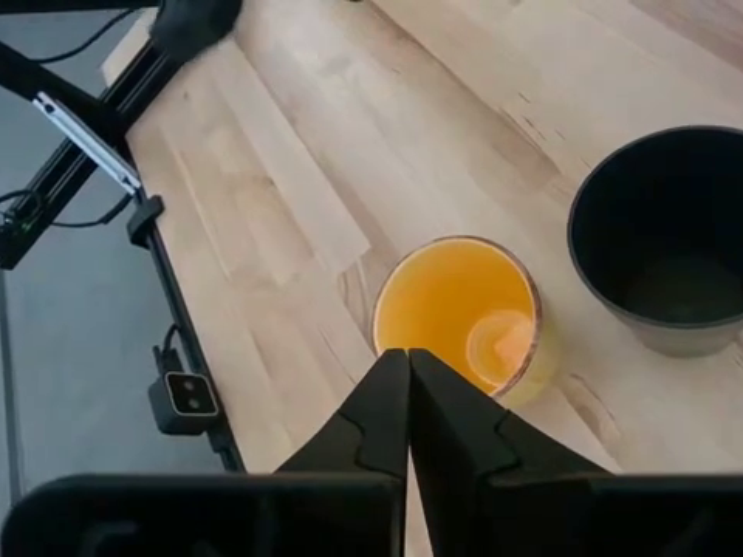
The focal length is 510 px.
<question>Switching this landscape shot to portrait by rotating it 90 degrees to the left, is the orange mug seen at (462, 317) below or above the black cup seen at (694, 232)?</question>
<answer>below</answer>
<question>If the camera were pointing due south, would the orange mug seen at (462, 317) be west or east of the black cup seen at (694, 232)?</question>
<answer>east</answer>
